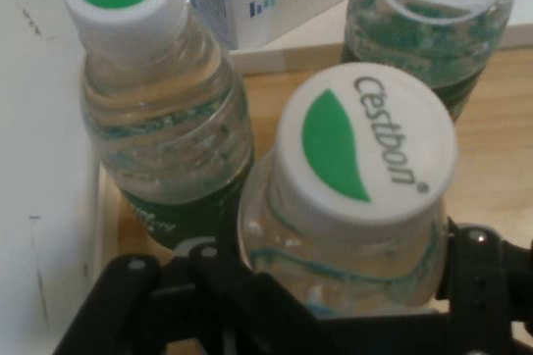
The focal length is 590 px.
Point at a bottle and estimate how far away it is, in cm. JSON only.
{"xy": [165, 102], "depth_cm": 18.2}
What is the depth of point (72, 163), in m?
0.35
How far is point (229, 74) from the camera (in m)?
0.20
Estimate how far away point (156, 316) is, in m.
0.12
